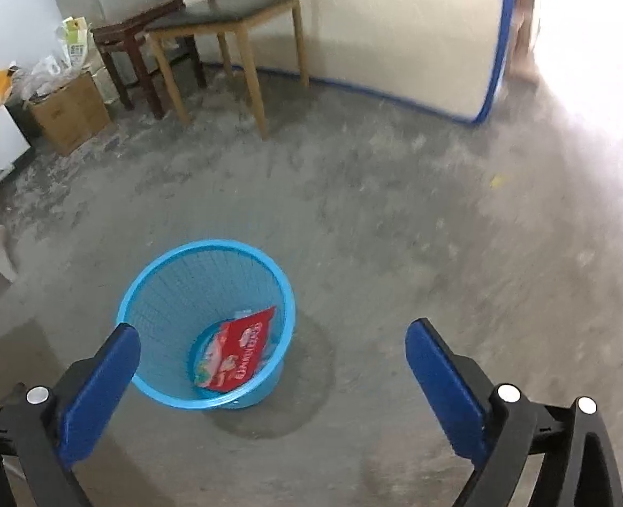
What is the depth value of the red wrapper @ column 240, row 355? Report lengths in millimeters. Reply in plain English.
From the viewpoint of this photo, the red wrapper @ column 240, row 355 is 487 millimetres away.
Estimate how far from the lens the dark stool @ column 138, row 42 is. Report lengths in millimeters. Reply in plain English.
The camera's distance to the dark stool @ column 138, row 42 comes out to 890 millimetres.
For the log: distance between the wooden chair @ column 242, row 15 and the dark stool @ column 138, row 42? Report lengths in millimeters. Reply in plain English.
The segment joining the wooden chair @ column 242, row 15 and the dark stool @ column 138, row 42 has a length of 534 millimetres.
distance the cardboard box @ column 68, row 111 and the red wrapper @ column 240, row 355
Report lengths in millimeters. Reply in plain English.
The segment joining the cardboard box @ column 68, row 111 and the red wrapper @ column 240, row 355 has a length of 1271 millimetres.
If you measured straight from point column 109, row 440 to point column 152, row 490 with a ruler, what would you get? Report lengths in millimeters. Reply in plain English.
A string stretched from point column 109, row 440 to point column 152, row 490 would measure 138 millimetres.
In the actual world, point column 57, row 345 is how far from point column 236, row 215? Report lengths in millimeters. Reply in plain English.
From point column 57, row 345 to point column 236, row 215 it is 572 millimetres.
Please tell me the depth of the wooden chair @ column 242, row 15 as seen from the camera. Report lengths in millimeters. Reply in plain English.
Relative to the camera, the wooden chair @ column 242, row 15 sits at a depth of 658 millimetres.
